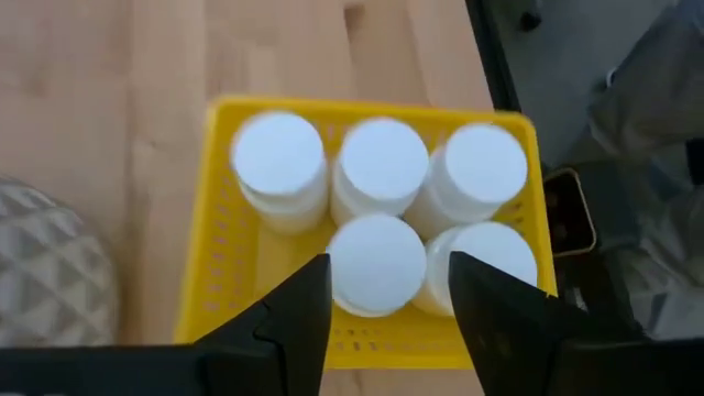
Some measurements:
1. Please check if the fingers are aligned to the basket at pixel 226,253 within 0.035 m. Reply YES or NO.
NO
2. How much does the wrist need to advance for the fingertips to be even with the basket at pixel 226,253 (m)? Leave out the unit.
0.047
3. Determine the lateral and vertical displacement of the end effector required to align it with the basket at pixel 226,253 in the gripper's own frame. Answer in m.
0.069 left / 0.022 down
